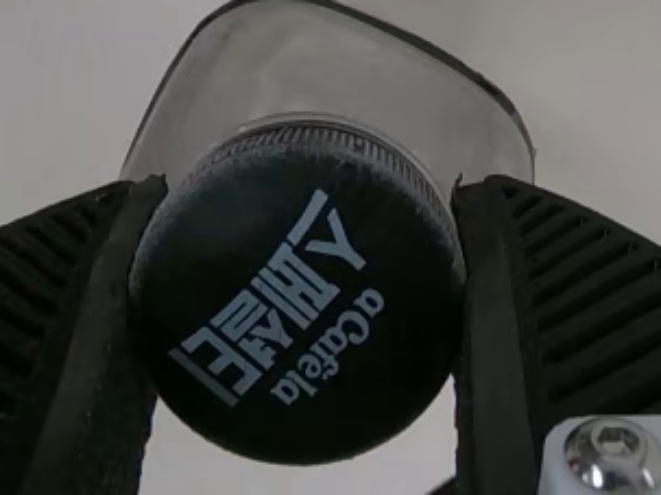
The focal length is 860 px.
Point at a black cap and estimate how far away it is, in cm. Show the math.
Location: (295, 286)
Edge pixels: (296, 123), (296, 463)
Size in the image = 463 - 123 = 340 px
Real size ≈ 4.0 cm
Distance from the camera = focal length · real size / size in the image = 860 · 4.0 / 340 = 10.1 cm
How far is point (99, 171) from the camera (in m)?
0.279
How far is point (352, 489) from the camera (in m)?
0.291
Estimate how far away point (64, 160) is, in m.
0.278
